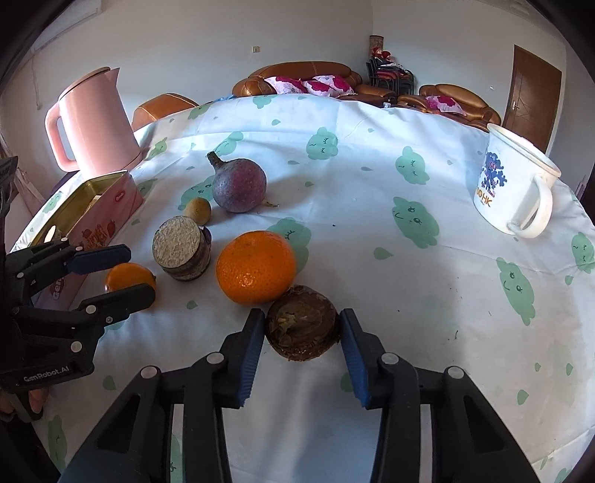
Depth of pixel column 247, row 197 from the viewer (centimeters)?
~18.1 centimeters
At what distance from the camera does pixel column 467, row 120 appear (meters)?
~2.043 meters
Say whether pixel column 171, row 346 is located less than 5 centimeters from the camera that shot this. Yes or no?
no
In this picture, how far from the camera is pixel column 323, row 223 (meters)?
~0.184 meters
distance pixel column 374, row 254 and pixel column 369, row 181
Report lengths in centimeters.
~10.5 centimeters
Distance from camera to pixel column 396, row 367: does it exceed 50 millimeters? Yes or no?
yes
